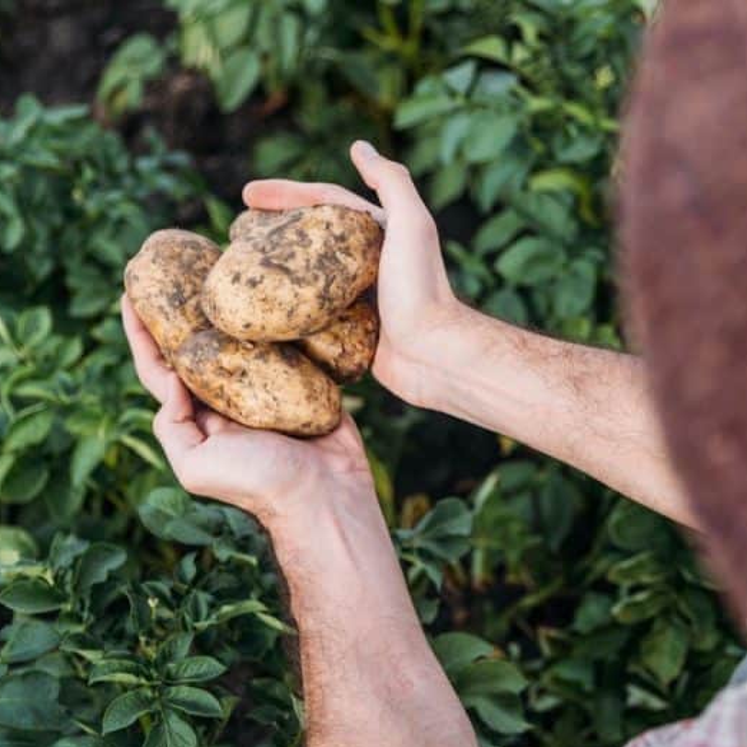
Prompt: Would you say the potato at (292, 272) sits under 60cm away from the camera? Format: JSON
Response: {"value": false}

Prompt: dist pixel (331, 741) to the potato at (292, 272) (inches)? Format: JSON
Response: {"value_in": 9.8}

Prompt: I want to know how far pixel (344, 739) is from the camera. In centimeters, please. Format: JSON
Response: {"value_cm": 96.7}

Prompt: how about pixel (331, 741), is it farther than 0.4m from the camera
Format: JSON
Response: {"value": true}

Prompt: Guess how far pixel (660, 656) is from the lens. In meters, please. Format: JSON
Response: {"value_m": 1.184}

